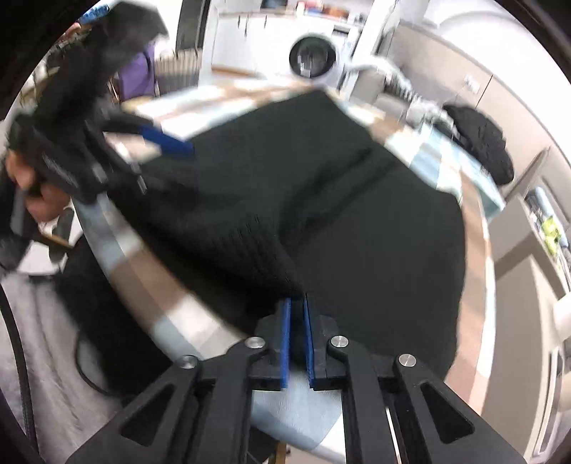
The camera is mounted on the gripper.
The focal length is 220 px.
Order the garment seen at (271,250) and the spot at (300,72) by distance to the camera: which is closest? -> the garment seen at (271,250)
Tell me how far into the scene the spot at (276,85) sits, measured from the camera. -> around 461 millimetres
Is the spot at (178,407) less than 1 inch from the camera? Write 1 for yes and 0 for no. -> 0
